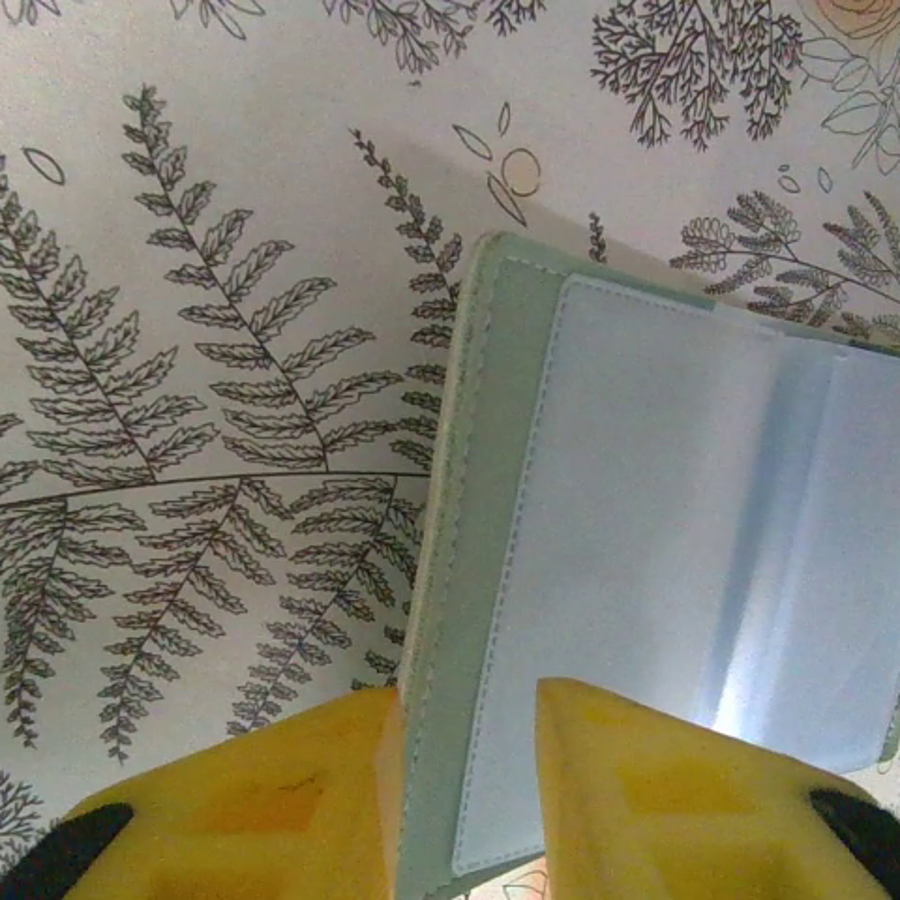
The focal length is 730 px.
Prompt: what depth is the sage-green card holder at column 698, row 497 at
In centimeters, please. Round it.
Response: about 13cm

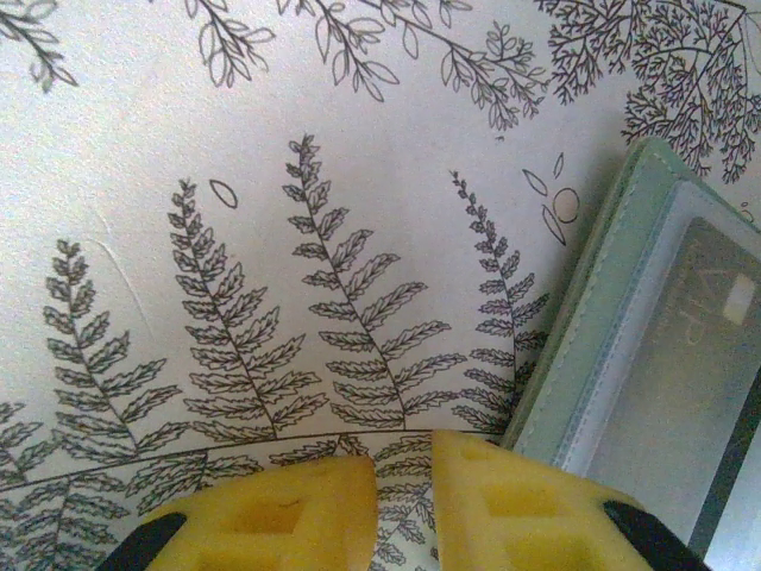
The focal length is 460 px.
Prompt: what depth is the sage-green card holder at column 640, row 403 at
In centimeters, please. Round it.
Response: about 11cm

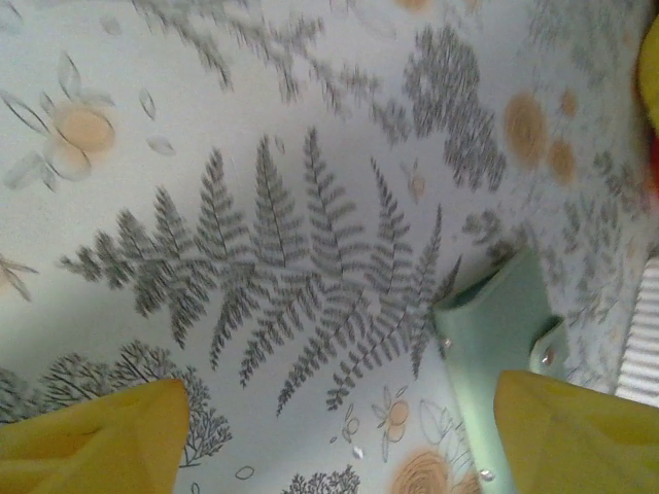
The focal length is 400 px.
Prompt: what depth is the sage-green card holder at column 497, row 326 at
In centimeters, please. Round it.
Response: about 18cm

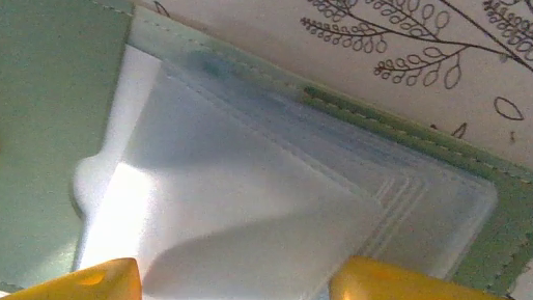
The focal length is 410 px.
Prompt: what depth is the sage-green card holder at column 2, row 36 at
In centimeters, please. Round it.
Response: about 10cm

